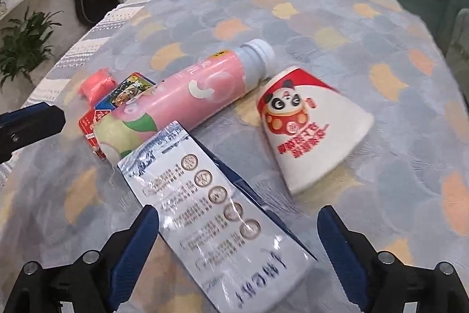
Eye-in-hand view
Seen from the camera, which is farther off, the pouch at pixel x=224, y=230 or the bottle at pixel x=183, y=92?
The bottle is the farther one.

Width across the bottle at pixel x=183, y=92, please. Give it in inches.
I'd estimate 2 in.

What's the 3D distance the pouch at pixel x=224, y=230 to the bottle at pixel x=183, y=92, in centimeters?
About 10 cm.

